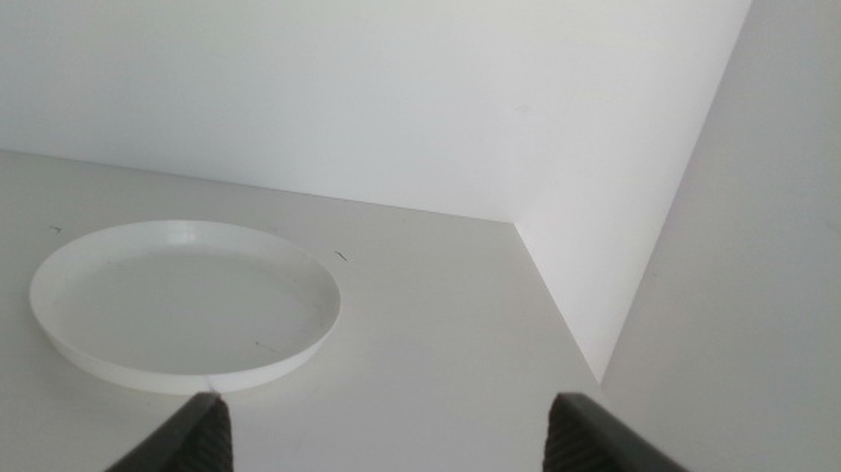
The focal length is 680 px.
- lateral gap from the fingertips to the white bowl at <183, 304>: 4.8 inches left
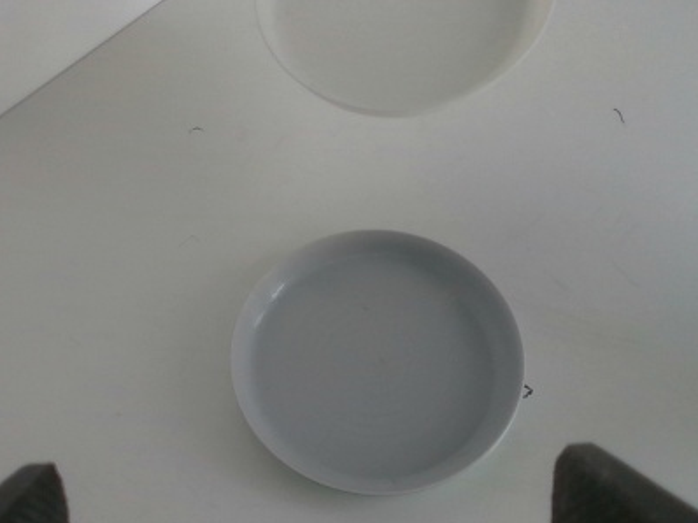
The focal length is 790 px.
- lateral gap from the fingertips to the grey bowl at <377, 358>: 2.1 inches right
